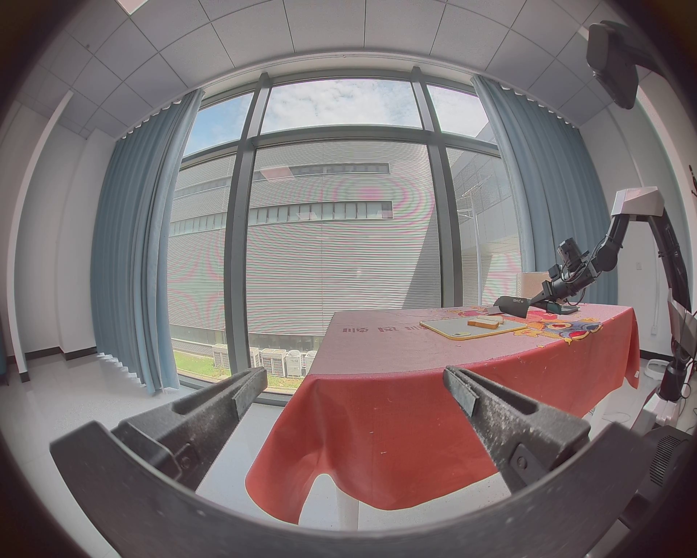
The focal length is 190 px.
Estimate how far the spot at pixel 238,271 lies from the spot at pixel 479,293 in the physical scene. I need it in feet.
5.7
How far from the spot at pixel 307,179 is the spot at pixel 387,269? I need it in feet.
2.8
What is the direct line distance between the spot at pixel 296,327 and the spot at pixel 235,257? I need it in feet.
2.1
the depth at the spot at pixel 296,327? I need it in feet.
4.2
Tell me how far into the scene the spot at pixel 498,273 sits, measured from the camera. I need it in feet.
4.0
